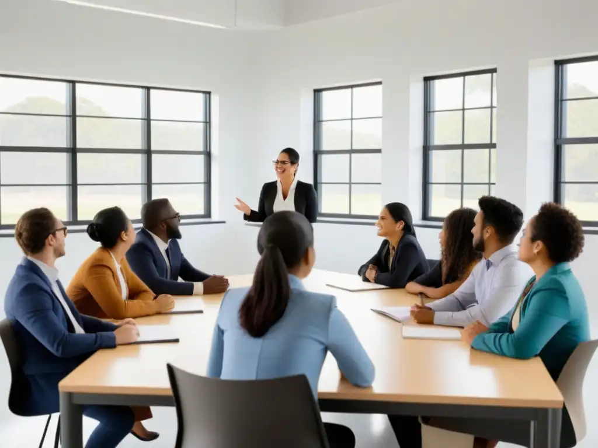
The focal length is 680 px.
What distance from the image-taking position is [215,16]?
5328 mm

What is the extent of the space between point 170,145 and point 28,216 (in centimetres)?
559

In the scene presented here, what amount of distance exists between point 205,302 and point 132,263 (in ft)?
1.57

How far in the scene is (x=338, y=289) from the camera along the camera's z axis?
3.98m

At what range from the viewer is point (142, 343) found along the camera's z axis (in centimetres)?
264

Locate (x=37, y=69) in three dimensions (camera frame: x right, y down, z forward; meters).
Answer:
(-2.60, -1.53, 6.78)

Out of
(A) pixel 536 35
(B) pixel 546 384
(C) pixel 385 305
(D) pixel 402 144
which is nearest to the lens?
(B) pixel 546 384

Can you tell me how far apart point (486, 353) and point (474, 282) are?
87cm

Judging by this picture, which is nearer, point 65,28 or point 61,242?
point 61,242

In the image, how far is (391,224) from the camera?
402cm

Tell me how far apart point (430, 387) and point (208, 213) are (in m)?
6.68

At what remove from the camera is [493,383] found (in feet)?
6.88

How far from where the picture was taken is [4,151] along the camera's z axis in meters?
6.86

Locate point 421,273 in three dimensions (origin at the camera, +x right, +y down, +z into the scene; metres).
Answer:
(0.74, 0.30, 4.09)

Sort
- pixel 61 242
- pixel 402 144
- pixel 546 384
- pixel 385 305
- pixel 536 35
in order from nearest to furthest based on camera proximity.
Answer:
pixel 546 384
pixel 61 242
pixel 385 305
pixel 536 35
pixel 402 144

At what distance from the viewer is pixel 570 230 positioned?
2402mm

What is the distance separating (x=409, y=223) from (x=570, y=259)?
168 cm

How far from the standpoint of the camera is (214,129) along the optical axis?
8.38 m

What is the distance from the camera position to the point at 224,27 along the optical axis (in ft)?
17.2

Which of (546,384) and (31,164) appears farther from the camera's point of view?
(31,164)

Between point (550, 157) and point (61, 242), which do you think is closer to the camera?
point (61, 242)

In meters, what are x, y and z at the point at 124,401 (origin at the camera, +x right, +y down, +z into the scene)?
(-0.54, 0.55, 2.12)

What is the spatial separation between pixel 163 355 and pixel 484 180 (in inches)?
201
